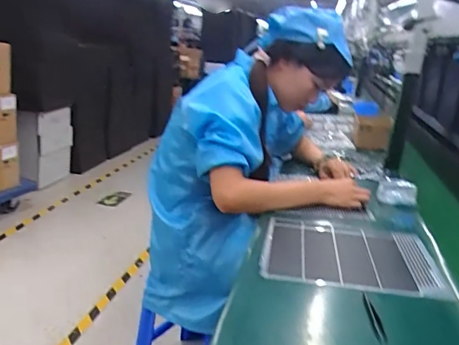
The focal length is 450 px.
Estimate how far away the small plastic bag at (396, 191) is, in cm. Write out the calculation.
Opposite edges: (376, 192), (417, 192)
True size ≈ 10.5 cm
Size in the image = 417 − 376 = 41 px
Depth = focal length × true size / size in the image = 450 × 10.5 / 41 = 115.2 cm
